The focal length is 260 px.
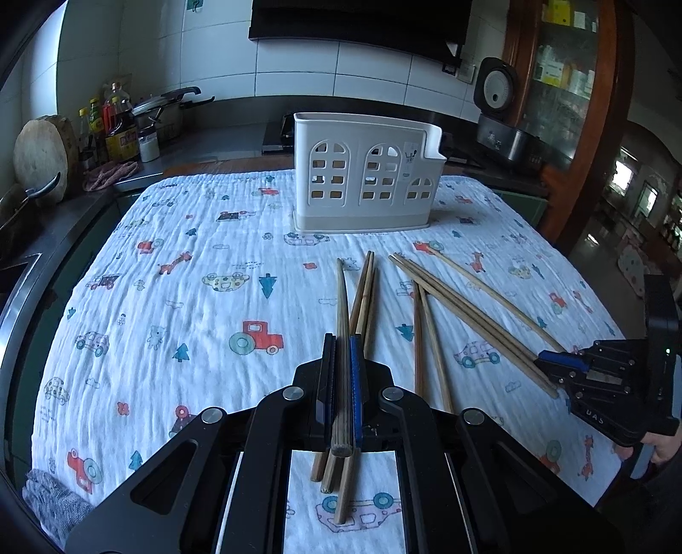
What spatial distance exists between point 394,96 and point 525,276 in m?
1.04

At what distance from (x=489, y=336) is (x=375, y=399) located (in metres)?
0.20

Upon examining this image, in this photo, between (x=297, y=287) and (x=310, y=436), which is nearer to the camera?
(x=310, y=436)

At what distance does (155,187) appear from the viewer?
40.8 cm

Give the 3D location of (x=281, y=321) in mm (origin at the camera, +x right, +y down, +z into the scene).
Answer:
(-55, 40, 223)

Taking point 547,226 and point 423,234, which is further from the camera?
point 547,226

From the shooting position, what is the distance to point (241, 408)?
0.529 ft

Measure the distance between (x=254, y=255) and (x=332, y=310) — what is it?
0.387 feet

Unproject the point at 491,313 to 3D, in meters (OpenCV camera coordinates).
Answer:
(0.160, 0.041, 0.252)

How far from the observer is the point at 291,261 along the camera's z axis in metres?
0.28

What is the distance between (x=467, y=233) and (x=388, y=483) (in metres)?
0.35

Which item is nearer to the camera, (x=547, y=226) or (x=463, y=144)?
(x=547, y=226)

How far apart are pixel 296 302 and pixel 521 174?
108.3 centimetres

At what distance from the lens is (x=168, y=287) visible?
232 mm

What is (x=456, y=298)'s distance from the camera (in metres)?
0.26

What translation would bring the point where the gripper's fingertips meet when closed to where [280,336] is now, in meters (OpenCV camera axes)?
(-0.053, 0.017, 0.081)

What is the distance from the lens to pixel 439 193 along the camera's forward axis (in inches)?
18.89

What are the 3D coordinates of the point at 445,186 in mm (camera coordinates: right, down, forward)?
(219, -192, 517)

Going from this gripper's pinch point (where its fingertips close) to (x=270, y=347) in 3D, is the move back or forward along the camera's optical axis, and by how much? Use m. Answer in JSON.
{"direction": "forward", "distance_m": 0.072}

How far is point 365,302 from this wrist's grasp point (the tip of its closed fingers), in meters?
0.11

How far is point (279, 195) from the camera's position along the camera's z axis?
0.40 m

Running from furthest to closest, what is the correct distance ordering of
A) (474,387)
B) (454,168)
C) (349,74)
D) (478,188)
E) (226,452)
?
1. (349,74)
2. (454,168)
3. (478,188)
4. (474,387)
5. (226,452)

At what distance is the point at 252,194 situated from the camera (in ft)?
1.31

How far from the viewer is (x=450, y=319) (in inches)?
9.51

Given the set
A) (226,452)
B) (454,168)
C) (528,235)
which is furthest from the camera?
(454,168)

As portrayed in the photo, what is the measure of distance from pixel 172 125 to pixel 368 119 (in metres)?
0.84

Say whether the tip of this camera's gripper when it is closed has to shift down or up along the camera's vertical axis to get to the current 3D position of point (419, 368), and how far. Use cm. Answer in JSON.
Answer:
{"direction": "down", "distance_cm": 4.0}
